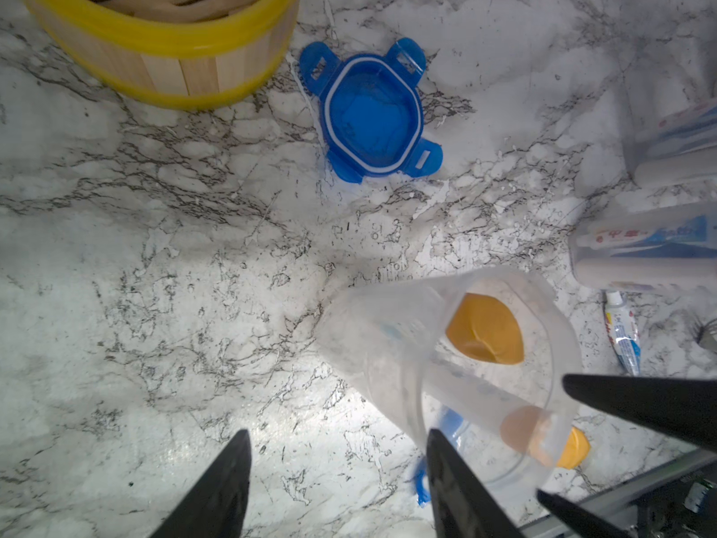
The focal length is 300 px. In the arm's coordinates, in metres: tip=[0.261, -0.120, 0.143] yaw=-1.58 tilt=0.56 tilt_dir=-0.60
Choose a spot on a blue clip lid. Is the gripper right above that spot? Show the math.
Blue clip lid: at (372, 114)
Going straight down, the gripper lands at: (274, 345)
Offset right in the picture ≈ 0.076 m
Offset up in the picture ≈ 0.163 m
Picture right, in the arm's axes = (cos(yaw), sin(yaw)) = (cos(-1.58), sin(-1.58)) = (-0.009, -1.000)
Picture up, in the arm's axes = (-sin(yaw), cos(yaw)) = (1.000, -0.009)
Move = offset right × picture right + offset up × picture up = 0.076 × (-0.009, -1.000) + 0.163 × (1.000, -0.009) = (0.162, -0.077) m
Target = tip + move = (0.261, -0.120) + (0.162, -0.077) = (0.423, -0.197) m
Distance to move = √(0.162² + (-0.077)²) = 0.179 m
Lined up (within 0.02 m)? 0.179 ≥ 0.02, so no
